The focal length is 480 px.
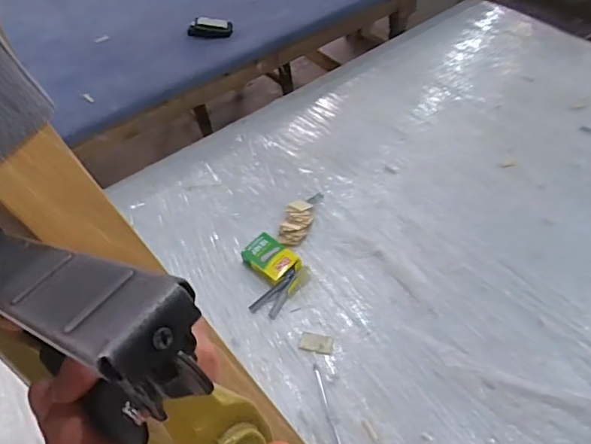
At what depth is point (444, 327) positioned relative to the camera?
0.916 m

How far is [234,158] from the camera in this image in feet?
4.133

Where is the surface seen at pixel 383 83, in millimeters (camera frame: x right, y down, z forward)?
(263, -416, 1449)

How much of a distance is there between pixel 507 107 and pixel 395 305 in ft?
2.389

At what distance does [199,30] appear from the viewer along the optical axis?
1417mm

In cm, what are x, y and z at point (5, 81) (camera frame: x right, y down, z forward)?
(-13.1, -6.3, 21.8)

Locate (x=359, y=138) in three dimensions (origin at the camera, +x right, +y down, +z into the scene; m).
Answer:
(0.169, -0.223, 1.284)

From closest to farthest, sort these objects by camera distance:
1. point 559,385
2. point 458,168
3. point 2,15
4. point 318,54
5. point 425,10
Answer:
point 559,385
point 458,168
point 2,15
point 425,10
point 318,54

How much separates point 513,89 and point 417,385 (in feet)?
2.955

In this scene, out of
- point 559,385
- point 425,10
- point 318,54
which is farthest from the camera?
point 318,54

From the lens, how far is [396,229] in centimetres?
109.2

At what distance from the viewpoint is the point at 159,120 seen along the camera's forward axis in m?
1.357

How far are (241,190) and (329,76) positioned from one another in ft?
1.811

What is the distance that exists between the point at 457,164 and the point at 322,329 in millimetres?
531

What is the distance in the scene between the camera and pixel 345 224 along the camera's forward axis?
1.084m

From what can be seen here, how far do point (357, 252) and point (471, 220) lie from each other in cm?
27.0

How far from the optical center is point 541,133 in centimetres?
129.0

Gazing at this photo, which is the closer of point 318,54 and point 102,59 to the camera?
point 102,59

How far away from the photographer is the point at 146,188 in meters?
1.213

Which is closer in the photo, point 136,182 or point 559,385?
point 559,385

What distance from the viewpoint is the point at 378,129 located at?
129.0cm

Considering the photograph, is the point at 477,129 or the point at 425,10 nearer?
the point at 477,129

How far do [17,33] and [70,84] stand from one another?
0.310 meters
